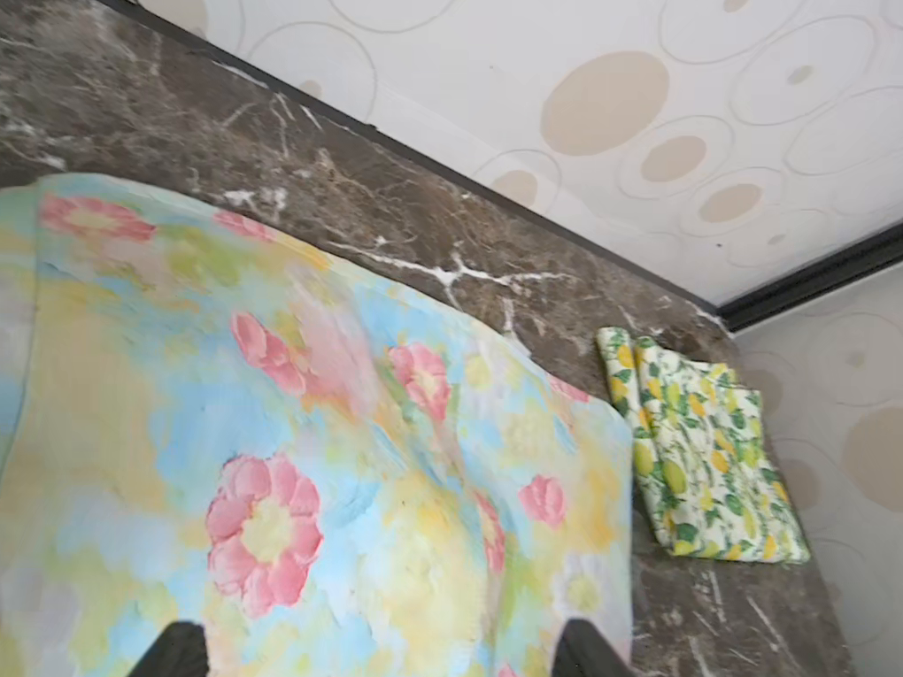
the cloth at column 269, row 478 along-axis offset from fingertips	11.3 centimeters
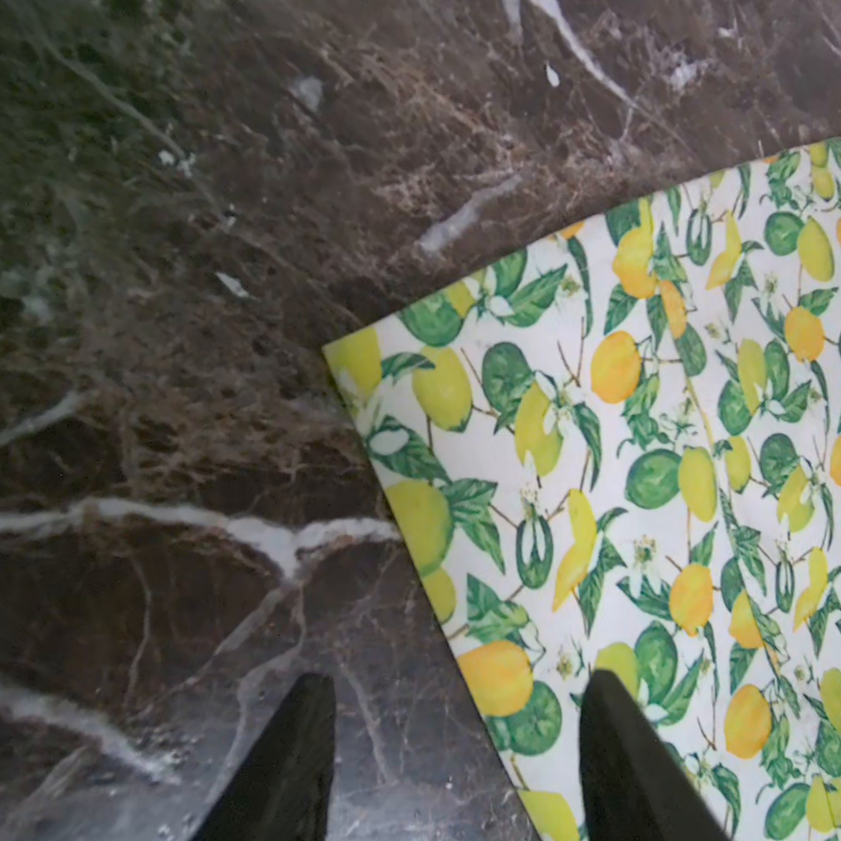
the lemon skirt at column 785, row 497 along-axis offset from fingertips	11.6 centimeters
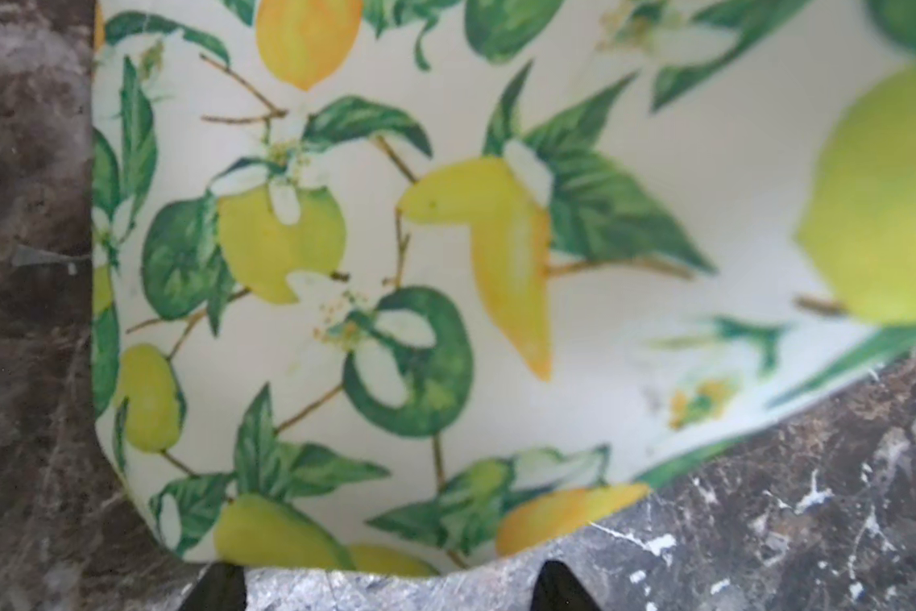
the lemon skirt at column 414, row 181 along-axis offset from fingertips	1.4 centimeters
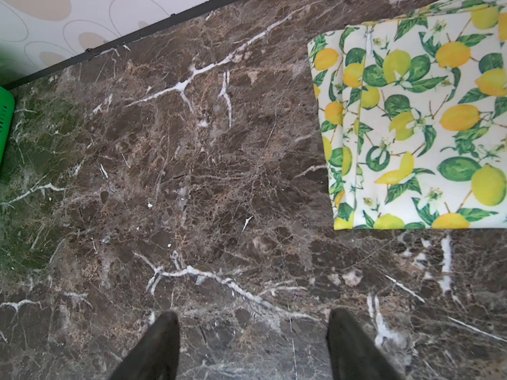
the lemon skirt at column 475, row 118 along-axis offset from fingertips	13.1 centimeters
